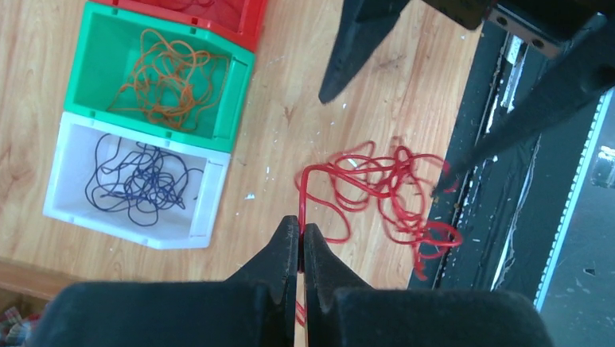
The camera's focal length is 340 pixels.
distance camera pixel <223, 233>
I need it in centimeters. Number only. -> 45.0
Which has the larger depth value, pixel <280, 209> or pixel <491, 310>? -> pixel <280, 209>
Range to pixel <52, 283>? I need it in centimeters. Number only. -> 44.2
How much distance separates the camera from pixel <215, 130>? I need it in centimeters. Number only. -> 39.8
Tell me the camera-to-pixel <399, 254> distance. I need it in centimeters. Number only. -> 43.9
